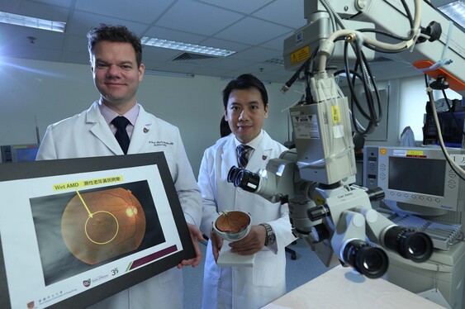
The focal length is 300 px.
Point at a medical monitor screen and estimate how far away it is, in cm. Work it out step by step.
Pixel: (417, 175)
Edge pixels: (389, 171), (443, 179)
Size in pixels = sqrt((443 - 389)^2 + (179 - 171)^2) = 55 px
Physical size ≈ 20.7 cm
Depth = focal length * physical size / size in pixels = 300 * 20.7 / 55 = 112.9 cm
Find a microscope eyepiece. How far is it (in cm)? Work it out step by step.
Pixel: (409, 243)
Edge pixels: (385, 234), (432, 253)
Size in pixels = sqrt((432 - 385)^2 + (253 - 234)^2) = 51 px
Physical size ≈ 7.7 cm
Depth = focal length * physical size / size in pixels = 300 * 7.7 / 51 = 45.3 cm
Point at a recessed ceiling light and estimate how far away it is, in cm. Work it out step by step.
Pixel: (185, 46)
Edge pixels: (141, 40), (234, 52)
Size in pixels = sqrt((234 - 141)^2 + (52 - 40)^2) = 94 px
Physical size ≈ 83.7 cm
Depth = focal length * physical size / size in pixels = 300 * 83.7 / 94 = 267.1 cm
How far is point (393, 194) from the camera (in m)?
1.19
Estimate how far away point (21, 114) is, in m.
2.83
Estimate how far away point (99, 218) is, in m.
0.67
